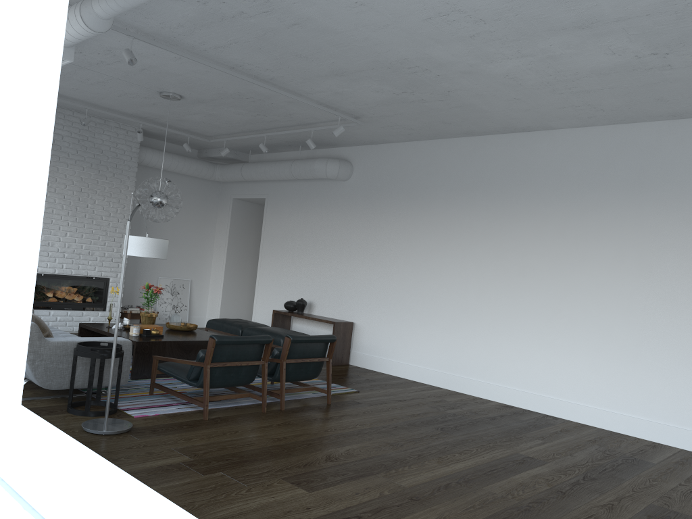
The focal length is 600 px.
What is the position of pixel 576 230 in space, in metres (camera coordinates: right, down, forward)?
(2.55, -0.32, 6.62)

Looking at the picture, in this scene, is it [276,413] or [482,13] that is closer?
[482,13]

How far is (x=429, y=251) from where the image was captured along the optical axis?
7.94 m

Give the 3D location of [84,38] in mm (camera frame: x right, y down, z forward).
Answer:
(-1796, -1513, 4110)

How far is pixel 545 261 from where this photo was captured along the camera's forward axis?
6.84 m

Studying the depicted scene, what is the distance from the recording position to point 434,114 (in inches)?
268

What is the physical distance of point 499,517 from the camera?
3535mm

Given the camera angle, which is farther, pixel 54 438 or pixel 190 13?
pixel 190 13

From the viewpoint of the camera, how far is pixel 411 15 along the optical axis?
4310 mm

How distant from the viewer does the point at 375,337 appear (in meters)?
8.43

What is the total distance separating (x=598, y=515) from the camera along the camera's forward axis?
3.74 metres

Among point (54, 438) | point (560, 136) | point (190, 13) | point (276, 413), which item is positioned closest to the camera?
point (54, 438)

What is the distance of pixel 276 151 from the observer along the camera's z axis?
10.2 meters

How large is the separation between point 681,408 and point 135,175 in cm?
796

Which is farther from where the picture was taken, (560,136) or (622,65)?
(560,136)

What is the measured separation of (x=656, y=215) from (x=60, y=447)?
5.83 metres

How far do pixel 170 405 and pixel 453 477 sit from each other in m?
2.52

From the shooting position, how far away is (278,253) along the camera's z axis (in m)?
10.00

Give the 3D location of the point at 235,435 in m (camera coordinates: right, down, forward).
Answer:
(-0.85, 1.35, 4.60)

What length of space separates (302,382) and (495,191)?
330 centimetres

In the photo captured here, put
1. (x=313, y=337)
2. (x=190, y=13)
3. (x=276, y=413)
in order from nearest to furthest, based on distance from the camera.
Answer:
(x=190, y=13) < (x=276, y=413) < (x=313, y=337)

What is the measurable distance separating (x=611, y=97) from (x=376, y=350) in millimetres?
4446

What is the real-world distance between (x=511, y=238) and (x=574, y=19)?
338 cm
